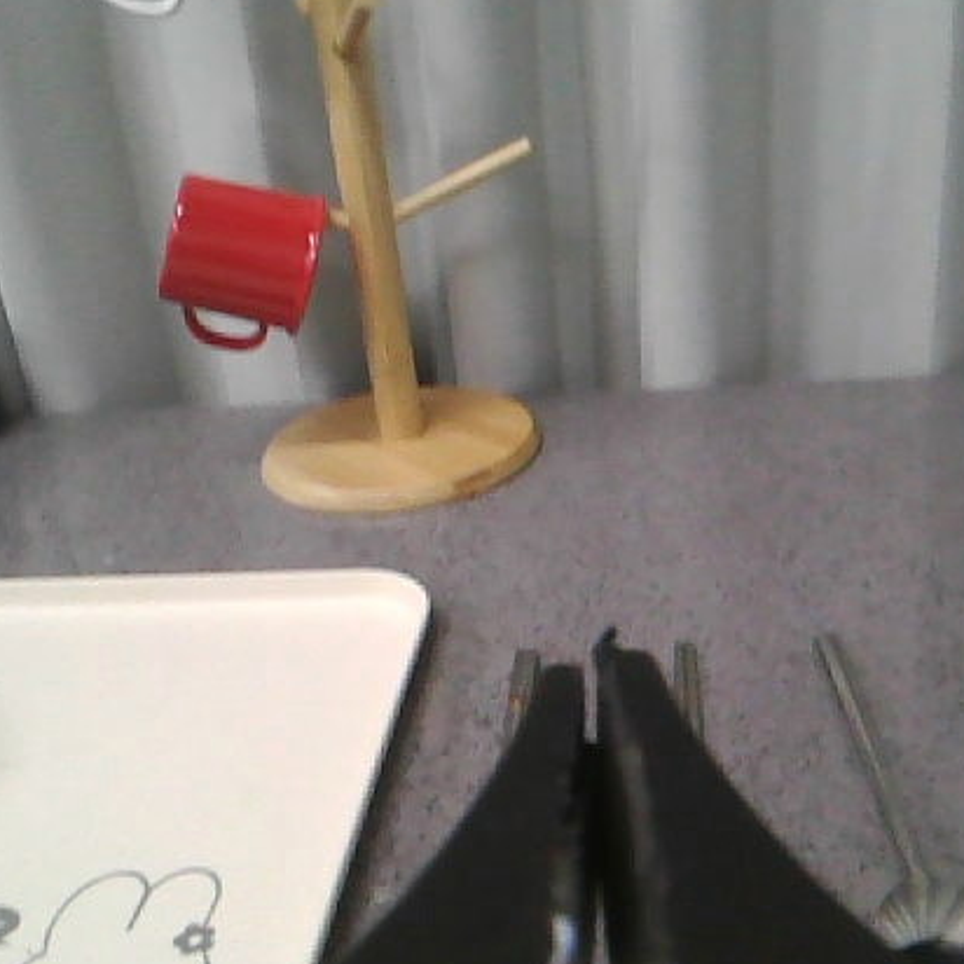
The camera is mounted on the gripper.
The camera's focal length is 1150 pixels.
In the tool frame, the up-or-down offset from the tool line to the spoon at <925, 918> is 0.169m down.
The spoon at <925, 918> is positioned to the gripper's right.
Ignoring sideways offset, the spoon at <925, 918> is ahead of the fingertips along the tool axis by 0.157m.
